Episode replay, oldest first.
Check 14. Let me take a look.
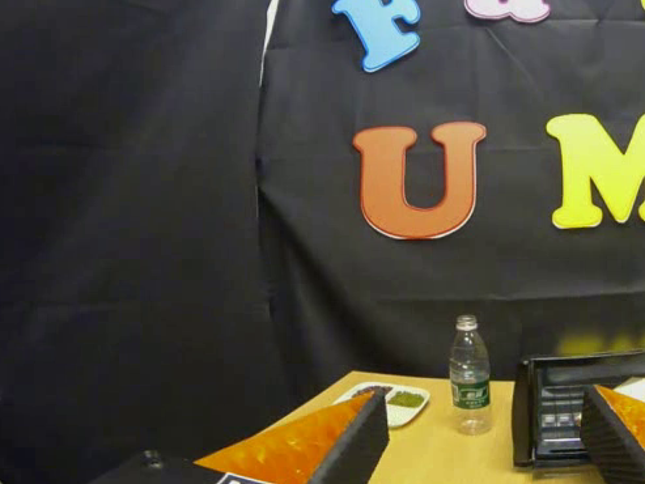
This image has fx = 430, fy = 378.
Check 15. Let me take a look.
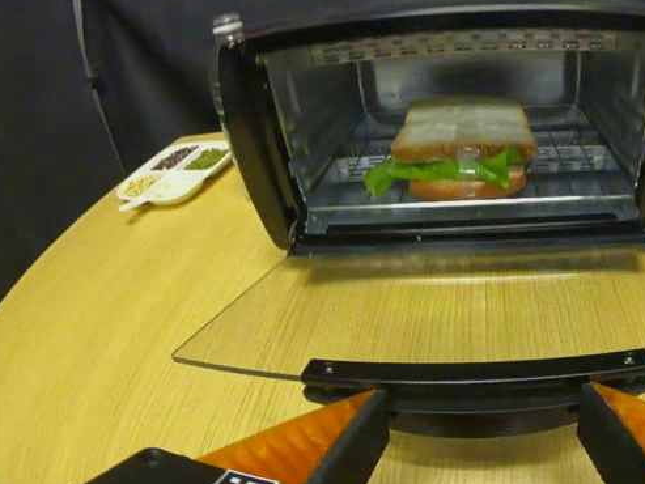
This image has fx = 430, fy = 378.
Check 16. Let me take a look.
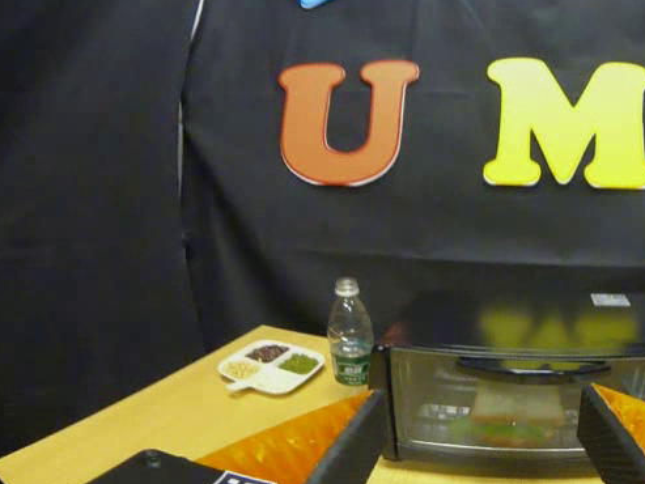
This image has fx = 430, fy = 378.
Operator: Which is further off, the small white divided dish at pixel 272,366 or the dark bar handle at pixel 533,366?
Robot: The small white divided dish.
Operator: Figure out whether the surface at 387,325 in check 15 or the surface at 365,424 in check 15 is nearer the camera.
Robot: The surface at 365,424 in check 15.
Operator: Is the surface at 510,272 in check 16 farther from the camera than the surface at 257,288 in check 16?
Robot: Nope.
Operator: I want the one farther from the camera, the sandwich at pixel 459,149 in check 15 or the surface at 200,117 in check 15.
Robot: The surface at 200,117 in check 15.
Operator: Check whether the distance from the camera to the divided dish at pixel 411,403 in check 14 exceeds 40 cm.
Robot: Yep.
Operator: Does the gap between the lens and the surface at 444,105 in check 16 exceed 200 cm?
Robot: Nope.
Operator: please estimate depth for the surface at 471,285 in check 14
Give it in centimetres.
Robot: 85.0 cm.
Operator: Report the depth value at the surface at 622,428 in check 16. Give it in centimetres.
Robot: 8.7 cm.
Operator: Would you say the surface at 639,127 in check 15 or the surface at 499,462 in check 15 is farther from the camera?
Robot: The surface at 639,127 in check 15.
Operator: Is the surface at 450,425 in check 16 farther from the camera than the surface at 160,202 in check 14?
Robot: Nope.
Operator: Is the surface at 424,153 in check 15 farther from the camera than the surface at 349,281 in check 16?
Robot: Nope.
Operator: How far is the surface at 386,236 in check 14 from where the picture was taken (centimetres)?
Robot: 94.0 cm.
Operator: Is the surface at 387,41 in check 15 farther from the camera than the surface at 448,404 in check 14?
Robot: Nope.
